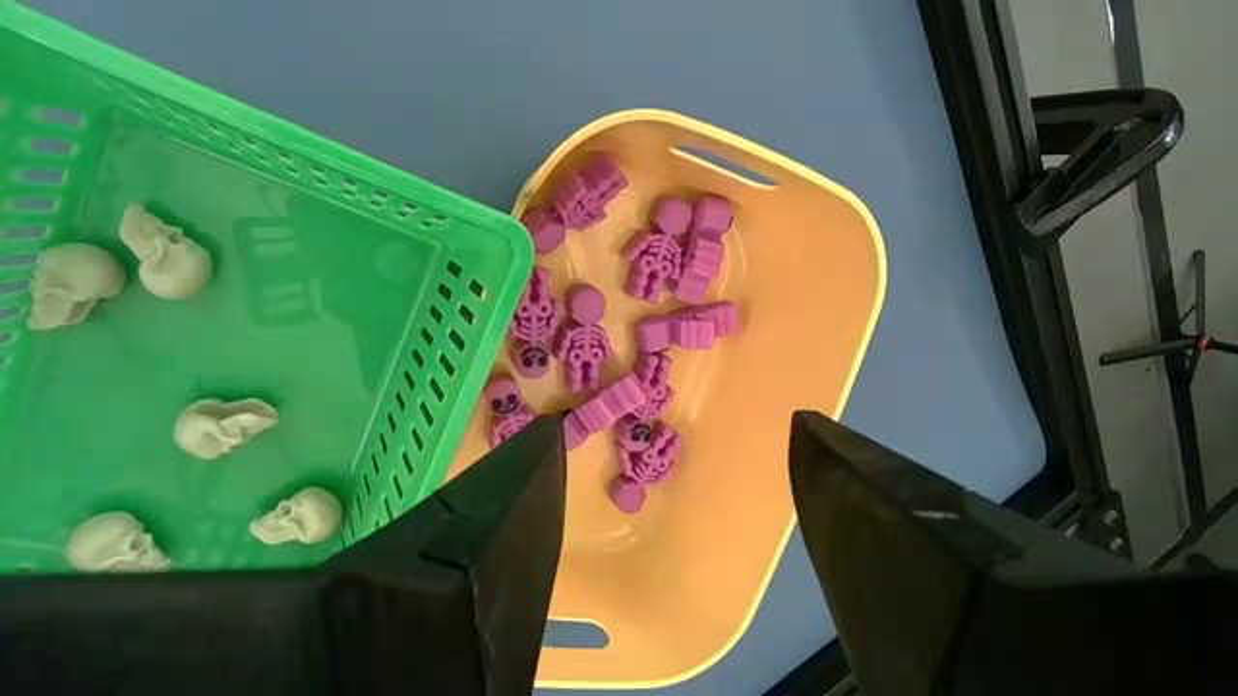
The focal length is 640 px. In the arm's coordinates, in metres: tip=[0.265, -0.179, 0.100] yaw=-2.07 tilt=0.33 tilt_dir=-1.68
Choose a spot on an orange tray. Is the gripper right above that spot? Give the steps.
Orange tray: at (664, 567)
Where the gripper would land: (555, 338)
Error right in the picture ~ 0.036 m
Error up in the picture ~ -0.083 m
Picture right, in the arm's axes = (cos(yaw), sin(yaw)) = (cos(-2.07), sin(-2.07)) = (-0.479, -0.878)
Picture up, in the arm's axes = (-sin(yaw), cos(yaw)) = (0.878, -0.479)
Move = error right * picture right + error up * picture up = 0.036 * (-0.479, -0.878) + (-0.083) * (0.878, -0.479) = (-0.090, 0.008) m
Goal = tip + move = (0.265, -0.179) + (-0.090, 0.008) = (0.175, -0.171) m
Length of the move = sqrt((-0.090)**2 + 0.008**2) = 0.090 m
Lined up (within 0.02 m)? 0.090 >= 0.02, so no
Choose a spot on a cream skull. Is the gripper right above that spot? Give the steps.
Cream skull: at (302, 521)
Where the gripper would land: (555, 338)
Error right in the picture ~ -0.076 m
Error up in the picture ~ -0.048 m
Picture right, in the arm's axes = (cos(yaw), sin(yaw)) = (cos(-2.07), sin(-2.07)) = (-0.479, -0.878)
Picture up, in the arm's axes = (-sin(yaw), cos(yaw)) = (0.878, -0.479)
Move = error right * picture right + error up * picture up = -0.076 * (-0.479, -0.878) + (-0.048) * (0.878, -0.479) = (-0.006, 0.090) m
Goal = tip + move = (0.265, -0.179) + (-0.006, 0.090) = (0.259, -0.089) m
Length of the move = sqrt((-0.006)**2 + 0.090**2) = 0.090 m
Lined up (within 0.02 m)? 0.090 >= 0.02, so no
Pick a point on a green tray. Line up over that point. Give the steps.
Green tray: at (341, 325)
Where the gripper would land: (555, 338)
Error right in the picture ~ -0.062 m
Error up in the picture ~ 0.007 m
Picture right, in the arm's axes = (cos(yaw), sin(yaw)) = (cos(-2.07), sin(-2.07)) = (-0.479, -0.878)
Picture up, in the arm's axes = (-sin(yaw), cos(yaw)) = (0.878, -0.479)
Move = error right * picture right + error up * picture up = -0.062 * (-0.479, -0.878) + 0.007 * (0.878, -0.479) = (0.036, 0.051) m
Goal = tip + move = (0.265, -0.179) + (0.036, 0.051) = (0.301, -0.128) m
Length of the move = sqrt(0.036**2 + 0.051**2) = 0.062 m
Lined up to begin with (within 0.02 m)? 0.062 >= 0.02, so no
